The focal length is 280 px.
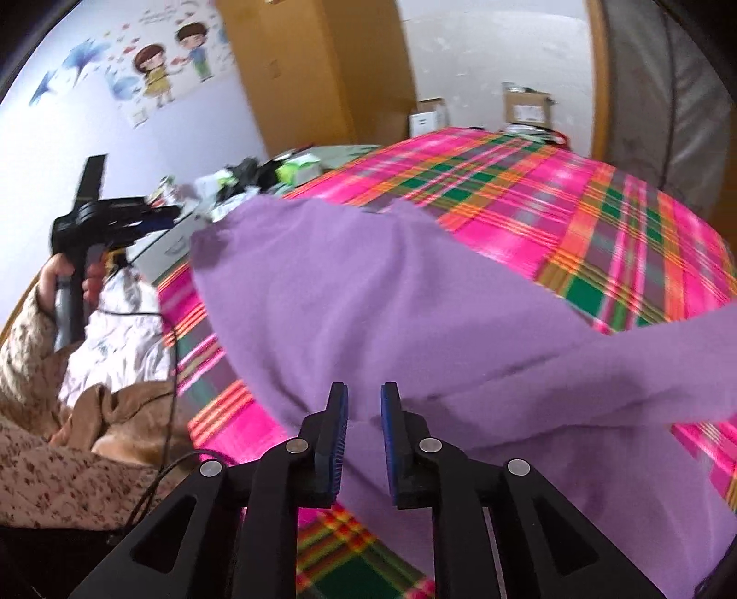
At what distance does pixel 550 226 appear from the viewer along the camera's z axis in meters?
0.26

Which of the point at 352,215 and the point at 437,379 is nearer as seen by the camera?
the point at 437,379

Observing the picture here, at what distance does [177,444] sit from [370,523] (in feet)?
1.65

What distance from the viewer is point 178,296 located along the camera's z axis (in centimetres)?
32.3

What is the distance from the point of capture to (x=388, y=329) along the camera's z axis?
186mm

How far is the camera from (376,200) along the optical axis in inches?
14.43

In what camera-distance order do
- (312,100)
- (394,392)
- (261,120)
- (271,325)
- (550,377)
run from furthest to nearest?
1. (261,120)
2. (312,100)
3. (271,325)
4. (550,377)
5. (394,392)

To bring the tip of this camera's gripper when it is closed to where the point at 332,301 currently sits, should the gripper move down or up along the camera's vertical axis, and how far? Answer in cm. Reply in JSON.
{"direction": "up", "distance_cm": 4.8}

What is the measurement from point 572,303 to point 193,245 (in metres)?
0.45

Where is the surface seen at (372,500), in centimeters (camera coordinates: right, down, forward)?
(0.3, 9.7, 12.7)

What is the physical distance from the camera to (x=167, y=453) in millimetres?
401

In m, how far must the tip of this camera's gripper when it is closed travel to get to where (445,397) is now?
0.05

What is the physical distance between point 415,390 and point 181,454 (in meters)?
0.51

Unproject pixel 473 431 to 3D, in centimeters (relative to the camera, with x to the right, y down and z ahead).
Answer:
(5.7, 6.3, 13.7)

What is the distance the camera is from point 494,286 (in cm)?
18.8

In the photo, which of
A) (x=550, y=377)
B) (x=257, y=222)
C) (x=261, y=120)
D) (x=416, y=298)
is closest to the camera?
(x=550, y=377)

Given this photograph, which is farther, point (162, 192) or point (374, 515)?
point (162, 192)

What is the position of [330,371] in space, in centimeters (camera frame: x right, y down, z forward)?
(-2.4, 3.5, 17.9)

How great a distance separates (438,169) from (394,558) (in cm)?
48.1

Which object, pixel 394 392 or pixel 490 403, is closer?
pixel 394 392

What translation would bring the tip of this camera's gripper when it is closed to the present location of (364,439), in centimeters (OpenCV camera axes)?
(-0.3, 3.1, 1.6)

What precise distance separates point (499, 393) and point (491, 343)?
1.33 inches

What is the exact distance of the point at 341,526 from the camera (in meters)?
0.13

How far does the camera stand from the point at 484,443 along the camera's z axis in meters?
0.13

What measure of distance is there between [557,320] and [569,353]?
27 mm

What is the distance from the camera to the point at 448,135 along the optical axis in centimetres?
54.6

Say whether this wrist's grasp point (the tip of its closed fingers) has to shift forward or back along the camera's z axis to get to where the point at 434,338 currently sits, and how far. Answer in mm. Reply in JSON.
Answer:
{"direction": "forward", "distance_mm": 44}
